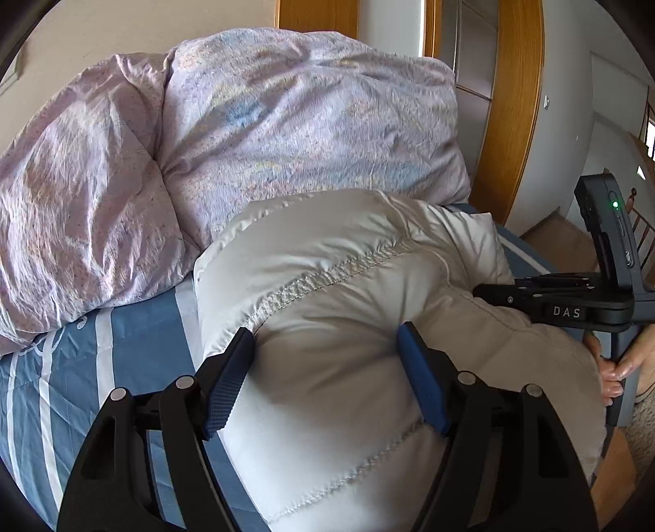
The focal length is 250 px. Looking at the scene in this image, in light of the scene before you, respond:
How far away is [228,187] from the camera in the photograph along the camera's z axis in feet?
0.939

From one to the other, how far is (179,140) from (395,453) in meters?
0.368

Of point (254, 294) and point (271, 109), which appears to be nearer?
point (254, 294)

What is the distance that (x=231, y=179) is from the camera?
11.21 inches

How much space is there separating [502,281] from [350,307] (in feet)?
0.507

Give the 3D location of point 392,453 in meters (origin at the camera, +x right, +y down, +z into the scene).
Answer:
(0.024, 0.068, 0.070)

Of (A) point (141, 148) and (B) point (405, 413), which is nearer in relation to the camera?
(B) point (405, 413)

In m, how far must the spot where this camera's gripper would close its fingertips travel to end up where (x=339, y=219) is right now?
0.063

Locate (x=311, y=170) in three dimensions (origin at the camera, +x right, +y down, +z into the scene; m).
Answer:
(-0.019, -0.122, 0.306)

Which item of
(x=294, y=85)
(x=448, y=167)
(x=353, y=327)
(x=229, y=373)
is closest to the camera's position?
(x=229, y=373)

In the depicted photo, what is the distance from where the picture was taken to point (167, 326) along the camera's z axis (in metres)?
0.243

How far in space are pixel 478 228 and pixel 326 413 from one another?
0.182m

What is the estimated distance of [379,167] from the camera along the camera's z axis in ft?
1.121

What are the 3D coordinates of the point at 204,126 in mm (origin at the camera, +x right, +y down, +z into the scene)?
(-157, -179, 259)

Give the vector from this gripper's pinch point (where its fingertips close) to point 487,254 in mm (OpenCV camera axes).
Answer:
(134, -44, 49)

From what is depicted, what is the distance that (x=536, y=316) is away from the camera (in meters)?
0.126

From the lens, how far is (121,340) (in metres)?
0.217

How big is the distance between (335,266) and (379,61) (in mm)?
377

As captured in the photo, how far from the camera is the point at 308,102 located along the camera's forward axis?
28.8cm

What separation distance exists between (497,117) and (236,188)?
1506 millimetres

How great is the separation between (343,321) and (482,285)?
0.141 meters

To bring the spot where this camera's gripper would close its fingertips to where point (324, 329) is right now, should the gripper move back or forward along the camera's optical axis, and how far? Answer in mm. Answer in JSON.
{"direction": "back", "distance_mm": 23}

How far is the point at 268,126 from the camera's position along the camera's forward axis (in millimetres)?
293

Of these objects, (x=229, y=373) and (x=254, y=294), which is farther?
(x=254, y=294)

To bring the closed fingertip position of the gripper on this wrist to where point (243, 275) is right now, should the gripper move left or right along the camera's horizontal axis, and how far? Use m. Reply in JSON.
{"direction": "left", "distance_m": 0.045}

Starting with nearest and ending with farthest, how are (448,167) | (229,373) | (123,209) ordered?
(229,373), (123,209), (448,167)

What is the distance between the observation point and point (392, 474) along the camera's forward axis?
0.208ft
